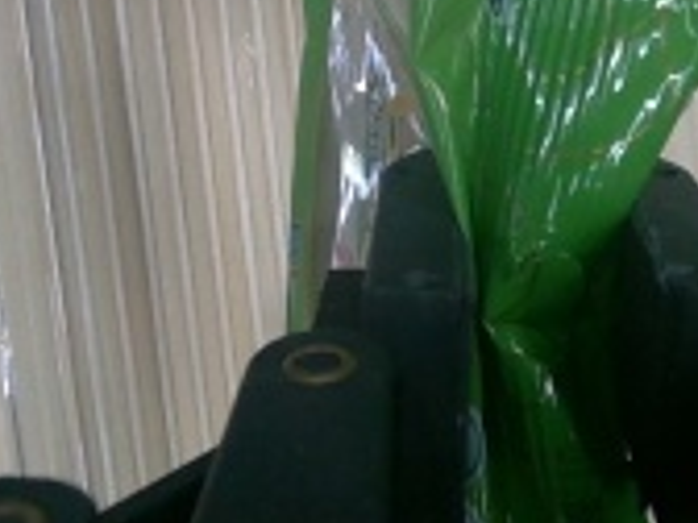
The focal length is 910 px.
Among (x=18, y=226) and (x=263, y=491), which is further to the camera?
(x=18, y=226)

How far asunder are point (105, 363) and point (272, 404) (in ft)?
0.798

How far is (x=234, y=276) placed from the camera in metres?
0.301

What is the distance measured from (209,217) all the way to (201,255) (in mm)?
12

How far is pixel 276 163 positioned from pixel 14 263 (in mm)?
85

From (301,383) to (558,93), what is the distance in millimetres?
31

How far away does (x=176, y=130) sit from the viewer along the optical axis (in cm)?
29.1

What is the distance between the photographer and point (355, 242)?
0.494ft

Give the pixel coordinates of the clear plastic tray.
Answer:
(135, 147)

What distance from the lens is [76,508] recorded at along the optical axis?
0.064m

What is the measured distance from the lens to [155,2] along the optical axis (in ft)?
0.926

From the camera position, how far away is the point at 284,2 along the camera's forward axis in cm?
28.8

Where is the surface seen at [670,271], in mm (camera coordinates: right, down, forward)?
(27, 1, 73)

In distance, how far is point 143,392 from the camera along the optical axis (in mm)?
303

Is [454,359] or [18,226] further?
[18,226]

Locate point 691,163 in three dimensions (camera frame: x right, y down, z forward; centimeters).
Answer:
(12.7, -3.6, 32.1)

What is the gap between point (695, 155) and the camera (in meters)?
0.320

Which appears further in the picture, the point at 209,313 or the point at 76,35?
the point at 209,313
